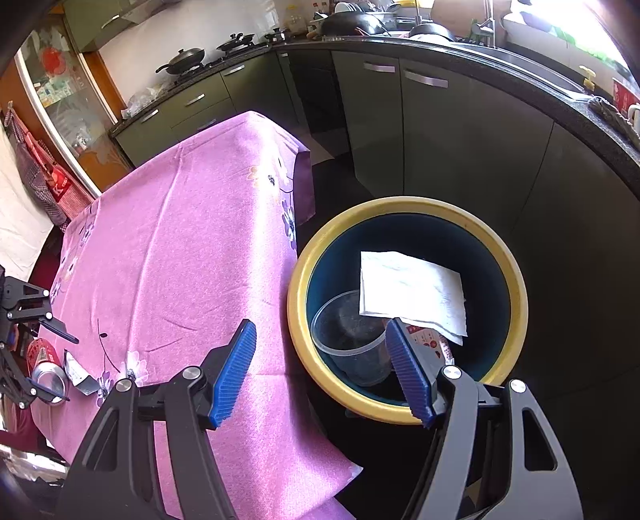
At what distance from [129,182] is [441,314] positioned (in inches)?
22.83

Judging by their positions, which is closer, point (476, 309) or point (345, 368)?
point (345, 368)

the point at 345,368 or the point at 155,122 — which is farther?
the point at 155,122

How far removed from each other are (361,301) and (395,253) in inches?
3.03

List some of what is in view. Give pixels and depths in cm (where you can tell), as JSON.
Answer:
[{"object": "yellow-rimmed bin", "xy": [400, 408], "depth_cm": 15.3}, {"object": "clear cup", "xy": [348, 332]}, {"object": "paper towel", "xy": [412, 292], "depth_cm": 21.8}]

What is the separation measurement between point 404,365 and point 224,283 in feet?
0.514

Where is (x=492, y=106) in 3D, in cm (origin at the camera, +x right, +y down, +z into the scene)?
(30.3, -27.3, 27.9)

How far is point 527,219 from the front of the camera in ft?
1.079

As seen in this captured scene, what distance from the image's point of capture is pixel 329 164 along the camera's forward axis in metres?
1.324

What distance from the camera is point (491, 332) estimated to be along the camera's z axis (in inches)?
7.67

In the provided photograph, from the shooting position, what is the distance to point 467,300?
262 mm

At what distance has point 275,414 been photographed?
5.72 inches

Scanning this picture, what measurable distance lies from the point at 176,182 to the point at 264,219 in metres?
0.217

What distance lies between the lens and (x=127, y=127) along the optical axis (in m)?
1.120

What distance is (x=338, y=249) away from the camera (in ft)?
0.885

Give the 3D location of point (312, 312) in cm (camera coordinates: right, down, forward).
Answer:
(-0.5, 4.8, 24.1)

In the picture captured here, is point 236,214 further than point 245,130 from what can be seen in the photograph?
No

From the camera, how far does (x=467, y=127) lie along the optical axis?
14.56 inches
